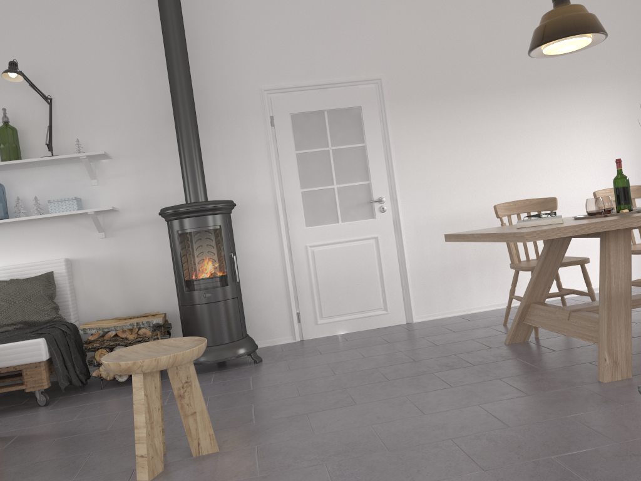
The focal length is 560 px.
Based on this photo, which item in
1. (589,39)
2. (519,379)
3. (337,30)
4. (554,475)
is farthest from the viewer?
(337,30)

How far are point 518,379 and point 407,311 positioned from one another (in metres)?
1.91

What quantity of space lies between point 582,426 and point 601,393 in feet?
1.32

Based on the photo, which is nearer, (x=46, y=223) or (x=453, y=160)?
(x=46, y=223)

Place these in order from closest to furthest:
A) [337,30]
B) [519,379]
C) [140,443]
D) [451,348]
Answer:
[140,443] < [519,379] < [451,348] < [337,30]

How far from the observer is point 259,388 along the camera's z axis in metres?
3.27

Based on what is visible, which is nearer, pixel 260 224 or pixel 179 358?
pixel 179 358

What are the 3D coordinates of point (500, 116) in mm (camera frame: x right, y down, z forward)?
(1551, -1065, 4784)

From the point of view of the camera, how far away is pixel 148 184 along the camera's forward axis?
437cm

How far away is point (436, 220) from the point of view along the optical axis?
4.71m

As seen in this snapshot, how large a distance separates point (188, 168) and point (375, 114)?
164cm

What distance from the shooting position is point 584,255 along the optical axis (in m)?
4.90

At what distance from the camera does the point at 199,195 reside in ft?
13.1

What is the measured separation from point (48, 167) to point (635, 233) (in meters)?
4.99

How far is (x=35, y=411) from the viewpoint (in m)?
3.44

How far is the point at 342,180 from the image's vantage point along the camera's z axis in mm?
4615

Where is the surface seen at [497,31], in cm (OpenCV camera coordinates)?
(153, -180, 478)

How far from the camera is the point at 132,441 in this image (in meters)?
2.64

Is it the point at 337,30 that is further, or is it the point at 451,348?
the point at 337,30

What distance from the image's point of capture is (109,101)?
433 centimetres

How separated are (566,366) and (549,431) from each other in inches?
35.2

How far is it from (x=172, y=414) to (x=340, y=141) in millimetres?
2585

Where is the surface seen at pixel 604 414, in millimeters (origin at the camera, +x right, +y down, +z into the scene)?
(1135, 695, 2220)
